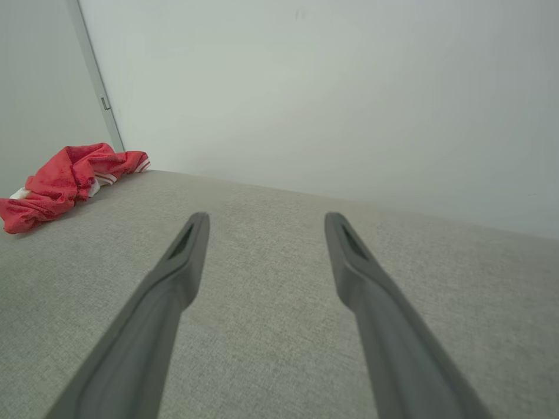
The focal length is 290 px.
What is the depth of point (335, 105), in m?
0.520
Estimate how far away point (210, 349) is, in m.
0.196
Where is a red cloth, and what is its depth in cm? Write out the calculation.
Pixel: (63, 179)
Opposite edges: (0, 216), (114, 153)
Size in pixels = √((114 - 0)² + (216 - 153)²) = 130 px
True size ≈ 18.4 cm
Depth = focal length · true size / size in pixels = 290 · 18.4 / 130 = 41.0 cm
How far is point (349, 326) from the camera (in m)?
0.203
